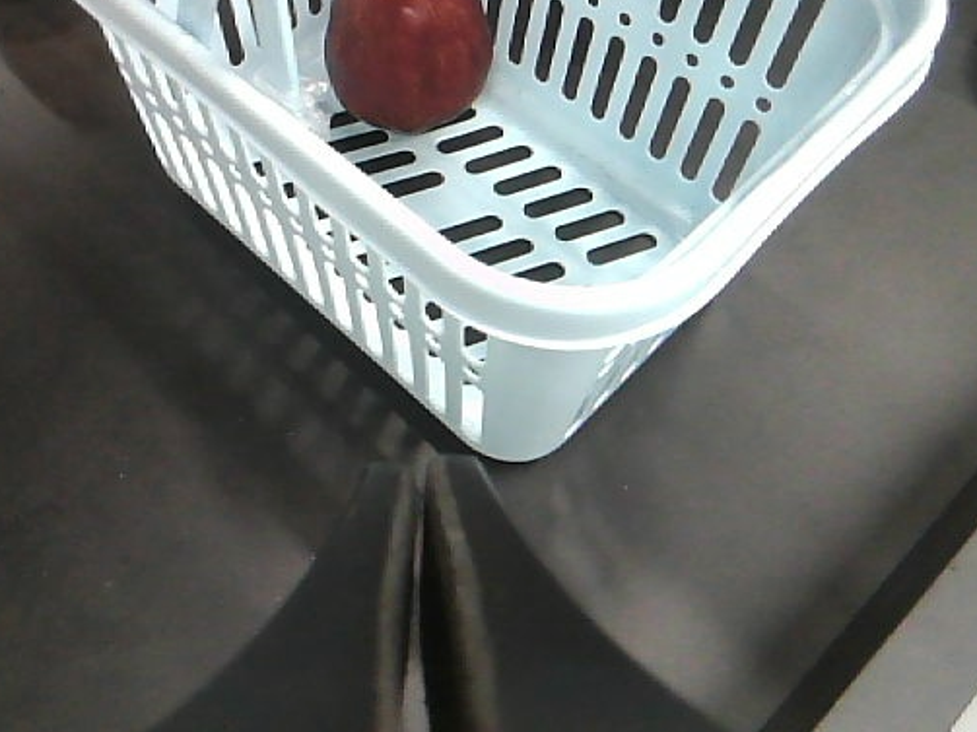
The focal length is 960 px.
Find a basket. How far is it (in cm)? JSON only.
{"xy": [698, 55], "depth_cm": 37.0}
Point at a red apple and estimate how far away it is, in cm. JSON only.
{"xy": [408, 41], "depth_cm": 39.7}
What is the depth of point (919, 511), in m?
0.349
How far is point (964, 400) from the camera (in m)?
0.373
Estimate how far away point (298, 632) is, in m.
0.079
